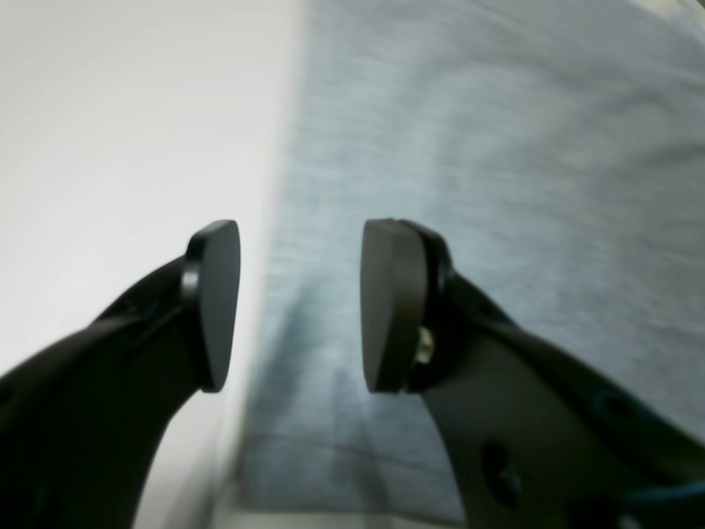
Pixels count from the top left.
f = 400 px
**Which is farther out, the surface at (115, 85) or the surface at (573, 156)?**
surface at (573, 156)

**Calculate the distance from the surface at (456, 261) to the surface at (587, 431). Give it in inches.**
6.8

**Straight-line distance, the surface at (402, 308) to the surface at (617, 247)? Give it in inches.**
10.0

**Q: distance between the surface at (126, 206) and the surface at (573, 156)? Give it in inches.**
11.4

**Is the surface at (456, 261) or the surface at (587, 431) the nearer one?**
surface at (587, 431)

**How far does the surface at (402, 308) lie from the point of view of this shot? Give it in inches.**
3.4

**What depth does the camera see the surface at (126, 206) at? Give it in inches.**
6.6

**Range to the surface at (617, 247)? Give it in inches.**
11.0

